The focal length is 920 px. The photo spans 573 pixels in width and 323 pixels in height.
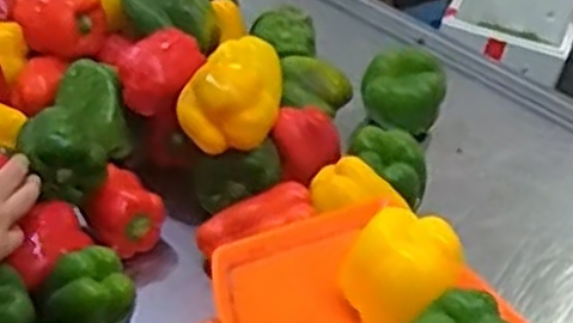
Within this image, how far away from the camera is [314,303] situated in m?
0.727

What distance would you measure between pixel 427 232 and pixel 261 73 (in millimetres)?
305

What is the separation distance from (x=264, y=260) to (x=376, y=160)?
259mm

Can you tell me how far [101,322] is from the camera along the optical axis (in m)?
0.767

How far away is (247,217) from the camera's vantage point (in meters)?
0.890

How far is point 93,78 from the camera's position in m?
0.962

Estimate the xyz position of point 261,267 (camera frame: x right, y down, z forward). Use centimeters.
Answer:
(-2.1, 8.6, 74.5)

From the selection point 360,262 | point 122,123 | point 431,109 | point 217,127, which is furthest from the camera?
point 431,109

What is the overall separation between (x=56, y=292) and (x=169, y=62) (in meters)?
0.297

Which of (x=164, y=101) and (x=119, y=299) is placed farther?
(x=164, y=101)

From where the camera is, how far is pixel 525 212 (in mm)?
1054

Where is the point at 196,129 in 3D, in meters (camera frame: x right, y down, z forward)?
(-0.087, -0.030, 0.882)

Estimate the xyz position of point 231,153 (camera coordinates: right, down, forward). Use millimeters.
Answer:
(-56, -8, 934)

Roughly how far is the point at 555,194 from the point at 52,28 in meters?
0.608

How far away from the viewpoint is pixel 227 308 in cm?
70.4

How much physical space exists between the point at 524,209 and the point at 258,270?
0.427 m

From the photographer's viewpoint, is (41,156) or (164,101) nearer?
(41,156)

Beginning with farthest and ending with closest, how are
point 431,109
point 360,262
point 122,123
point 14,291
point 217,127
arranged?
point 431,109
point 122,123
point 217,127
point 14,291
point 360,262

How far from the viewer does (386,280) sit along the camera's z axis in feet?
2.160

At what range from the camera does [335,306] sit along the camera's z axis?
0.725m

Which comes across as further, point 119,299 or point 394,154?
point 394,154

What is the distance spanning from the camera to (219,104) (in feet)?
2.878

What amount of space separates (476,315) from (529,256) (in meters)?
0.409
